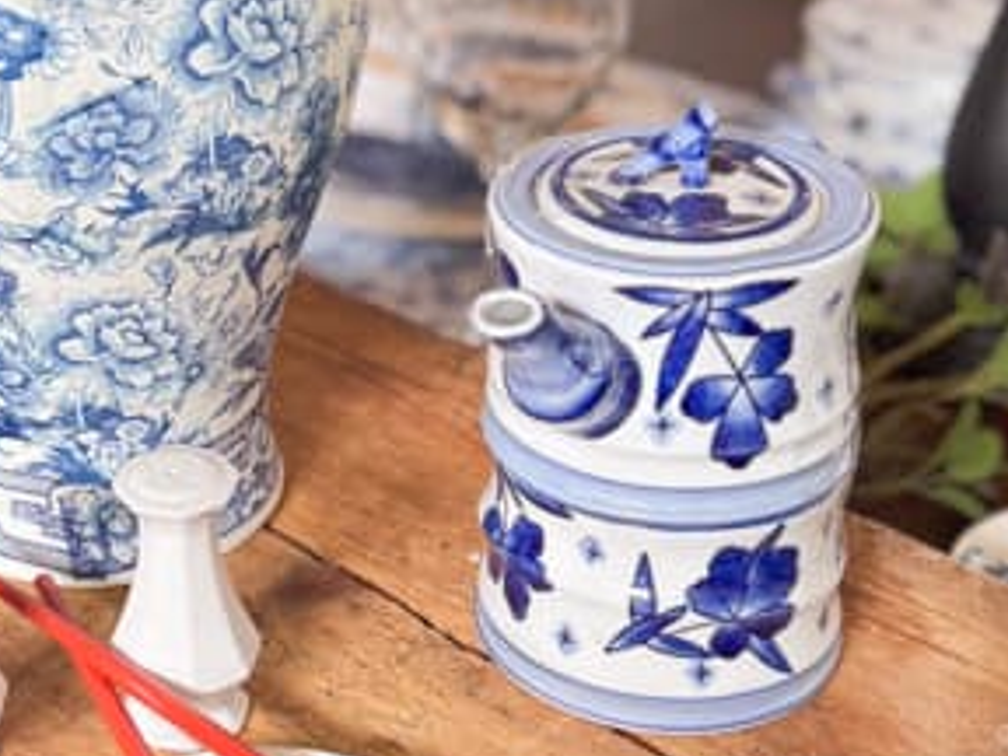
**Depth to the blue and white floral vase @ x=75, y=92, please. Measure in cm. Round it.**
81

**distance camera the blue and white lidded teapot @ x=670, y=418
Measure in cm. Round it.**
79

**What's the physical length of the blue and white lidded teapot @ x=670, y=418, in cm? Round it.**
16

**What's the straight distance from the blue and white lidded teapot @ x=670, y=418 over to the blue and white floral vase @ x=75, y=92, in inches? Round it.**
7

